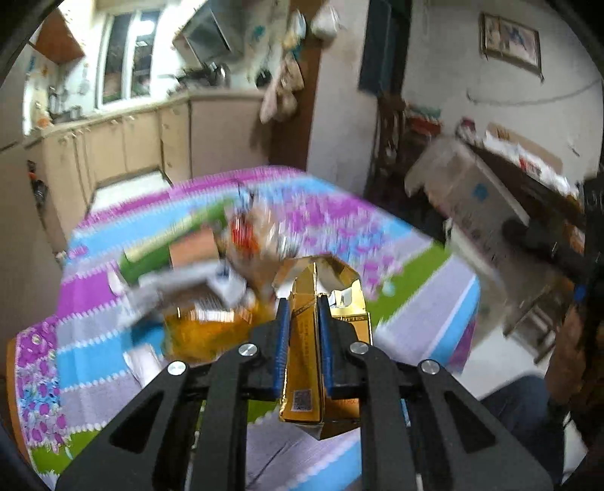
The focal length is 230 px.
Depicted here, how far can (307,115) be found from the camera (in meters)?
1.077

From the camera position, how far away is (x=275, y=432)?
0.133 metres

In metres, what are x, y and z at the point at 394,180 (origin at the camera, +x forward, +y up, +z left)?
(1.797, 0.587, -0.762)

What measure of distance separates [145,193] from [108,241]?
186.4cm

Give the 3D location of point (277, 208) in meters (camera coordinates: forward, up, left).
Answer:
(0.427, 0.077, 0.050)

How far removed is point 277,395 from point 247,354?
18 millimetres

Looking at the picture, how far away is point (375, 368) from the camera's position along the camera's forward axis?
65 millimetres

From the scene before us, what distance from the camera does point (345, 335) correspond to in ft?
0.288

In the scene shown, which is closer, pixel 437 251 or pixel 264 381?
pixel 264 381

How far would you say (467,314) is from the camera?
252mm

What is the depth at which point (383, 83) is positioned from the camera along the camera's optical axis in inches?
57.10

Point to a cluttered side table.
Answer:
(523, 182)

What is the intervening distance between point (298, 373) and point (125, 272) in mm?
233

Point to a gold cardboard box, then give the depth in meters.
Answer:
[307,332], 0.106 meters

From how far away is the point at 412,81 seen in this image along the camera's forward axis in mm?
1540

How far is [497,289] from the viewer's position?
30.9 centimetres

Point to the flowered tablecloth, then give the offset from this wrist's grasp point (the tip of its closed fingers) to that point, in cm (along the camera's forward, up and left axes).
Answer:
(351, 219), offset (29.7, 9.2, -8.9)

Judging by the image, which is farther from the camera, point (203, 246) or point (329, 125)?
point (329, 125)

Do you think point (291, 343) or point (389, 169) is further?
point (389, 169)
